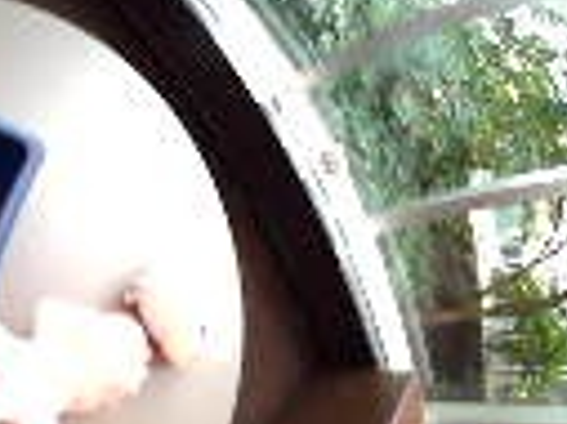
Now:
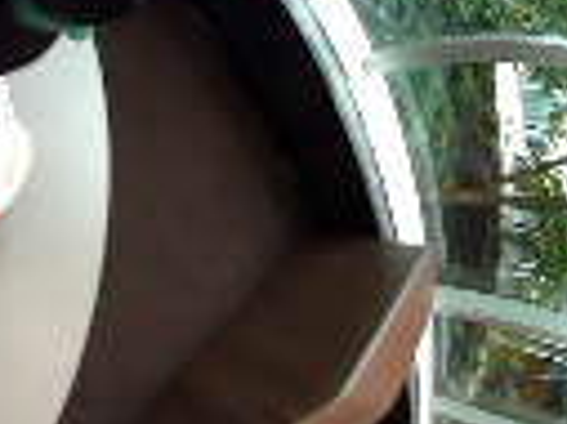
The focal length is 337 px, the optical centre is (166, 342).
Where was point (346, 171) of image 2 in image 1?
[346, 317]
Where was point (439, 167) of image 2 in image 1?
[420, 303]
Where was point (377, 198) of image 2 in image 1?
[371, 336]
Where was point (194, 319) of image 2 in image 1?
out of view
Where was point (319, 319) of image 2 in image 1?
out of view
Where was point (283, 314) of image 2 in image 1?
out of view
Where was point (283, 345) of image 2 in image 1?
out of view
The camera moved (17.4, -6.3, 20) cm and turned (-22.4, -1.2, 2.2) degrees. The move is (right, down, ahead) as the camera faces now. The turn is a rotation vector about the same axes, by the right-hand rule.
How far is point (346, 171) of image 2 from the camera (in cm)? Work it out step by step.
In image 1: (346, 317)
Lens distortion: too large to triangulate
Depth ≈ 90.3 cm
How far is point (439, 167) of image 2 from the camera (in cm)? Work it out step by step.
In image 1: (420, 303)
Lens distortion: too large to triangulate
Depth ≈ 97.1 cm
